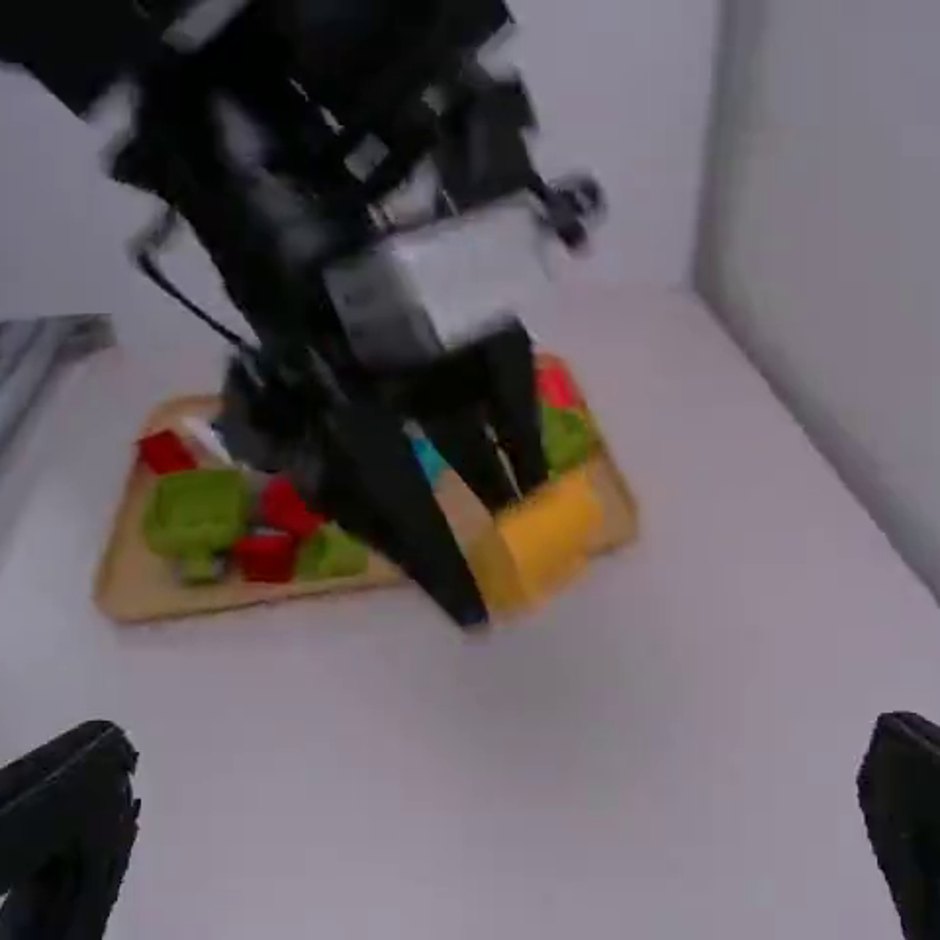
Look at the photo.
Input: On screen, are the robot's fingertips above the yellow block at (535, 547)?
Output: no
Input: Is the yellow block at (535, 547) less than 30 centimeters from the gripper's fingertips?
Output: yes
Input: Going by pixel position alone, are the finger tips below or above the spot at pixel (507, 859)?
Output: above
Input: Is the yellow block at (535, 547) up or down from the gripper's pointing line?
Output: down
